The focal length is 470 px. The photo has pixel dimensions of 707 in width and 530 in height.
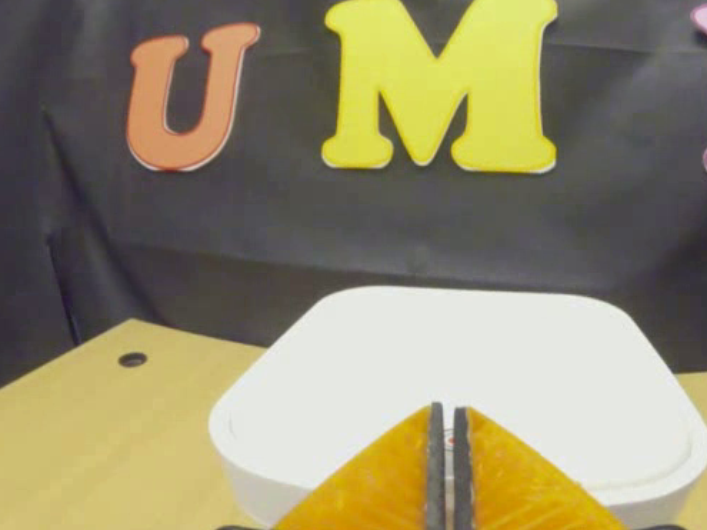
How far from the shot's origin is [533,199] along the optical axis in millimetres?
594

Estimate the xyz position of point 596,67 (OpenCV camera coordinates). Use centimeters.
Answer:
(32.1, -30.7, 50.0)

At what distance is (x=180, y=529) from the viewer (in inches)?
15.50

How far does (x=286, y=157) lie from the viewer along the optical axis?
27.86 inches

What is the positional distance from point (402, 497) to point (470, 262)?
0.580 m

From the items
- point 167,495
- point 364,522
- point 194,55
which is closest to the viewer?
point 364,522

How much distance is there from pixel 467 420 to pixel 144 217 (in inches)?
33.31

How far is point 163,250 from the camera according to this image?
834mm

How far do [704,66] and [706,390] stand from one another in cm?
56.8

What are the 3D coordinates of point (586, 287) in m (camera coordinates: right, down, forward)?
(0.333, 0.043, 0.594)

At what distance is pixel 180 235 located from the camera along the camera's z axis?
809 millimetres

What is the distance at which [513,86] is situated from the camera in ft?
1.819

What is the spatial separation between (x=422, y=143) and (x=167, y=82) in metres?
0.524

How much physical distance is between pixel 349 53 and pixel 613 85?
0.397 meters

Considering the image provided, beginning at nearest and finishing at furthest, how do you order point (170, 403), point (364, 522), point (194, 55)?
point (364, 522) → point (170, 403) → point (194, 55)

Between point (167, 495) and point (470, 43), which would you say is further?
point (470, 43)

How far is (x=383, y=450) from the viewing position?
4.90 inches

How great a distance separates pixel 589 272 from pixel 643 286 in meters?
0.089

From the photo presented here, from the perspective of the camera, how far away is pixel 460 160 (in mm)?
620

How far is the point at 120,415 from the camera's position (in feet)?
1.959

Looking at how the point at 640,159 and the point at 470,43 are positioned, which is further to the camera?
the point at 470,43

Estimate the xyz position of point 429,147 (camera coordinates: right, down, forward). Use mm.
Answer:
(106, -192, 630)
